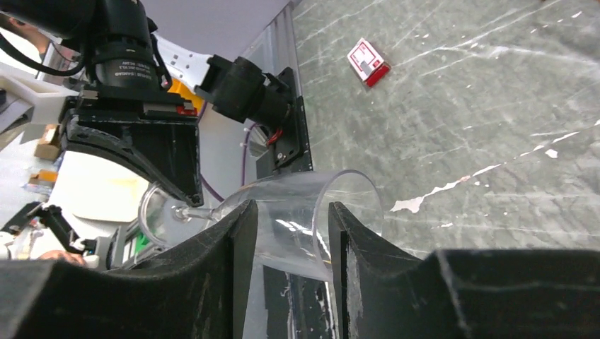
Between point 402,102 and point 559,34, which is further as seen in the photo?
point 402,102

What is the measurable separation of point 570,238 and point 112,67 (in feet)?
1.257

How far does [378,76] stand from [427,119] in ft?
0.334

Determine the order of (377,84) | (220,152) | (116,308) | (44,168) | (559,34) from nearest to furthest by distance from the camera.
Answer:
1. (116,308)
2. (559,34)
3. (377,84)
4. (220,152)
5. (44,168)

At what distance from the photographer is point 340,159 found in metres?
0.415

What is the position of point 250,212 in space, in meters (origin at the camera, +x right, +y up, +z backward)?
(-0.022, -0.018, -0.123)

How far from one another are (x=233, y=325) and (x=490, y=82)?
1.048 ft

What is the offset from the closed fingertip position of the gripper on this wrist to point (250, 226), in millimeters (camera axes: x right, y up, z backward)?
(-16, -4, 29)

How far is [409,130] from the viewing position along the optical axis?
0.351 metres

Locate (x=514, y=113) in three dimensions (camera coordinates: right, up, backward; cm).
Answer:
(18.9, 5.0, -27.6)

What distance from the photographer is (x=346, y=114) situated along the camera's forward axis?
1.425ft

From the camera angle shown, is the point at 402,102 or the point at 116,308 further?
the point at 402,102

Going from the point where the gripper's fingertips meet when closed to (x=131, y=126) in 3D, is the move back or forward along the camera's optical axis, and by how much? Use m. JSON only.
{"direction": "forward", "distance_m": 0.104}

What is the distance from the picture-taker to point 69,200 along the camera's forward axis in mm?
2256

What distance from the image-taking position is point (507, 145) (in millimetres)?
272

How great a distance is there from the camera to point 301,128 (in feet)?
1.622

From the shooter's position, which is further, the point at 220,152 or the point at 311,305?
the point at 220,152

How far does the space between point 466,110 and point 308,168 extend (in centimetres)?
22.3

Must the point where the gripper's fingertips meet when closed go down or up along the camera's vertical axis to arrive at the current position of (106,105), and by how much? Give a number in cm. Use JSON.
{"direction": "up", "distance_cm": 6.8}

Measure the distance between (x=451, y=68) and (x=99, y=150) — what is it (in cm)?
35.8

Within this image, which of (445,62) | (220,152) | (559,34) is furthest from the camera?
(220,152)

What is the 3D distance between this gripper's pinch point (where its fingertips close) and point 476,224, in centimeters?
20.1

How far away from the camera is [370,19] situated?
45.9 cm

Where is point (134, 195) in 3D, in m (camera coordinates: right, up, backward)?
(-1.397, -0.223, -2.497)

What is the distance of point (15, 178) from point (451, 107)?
3.085 m

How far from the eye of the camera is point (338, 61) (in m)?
0.485

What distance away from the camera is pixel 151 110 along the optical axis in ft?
0.844
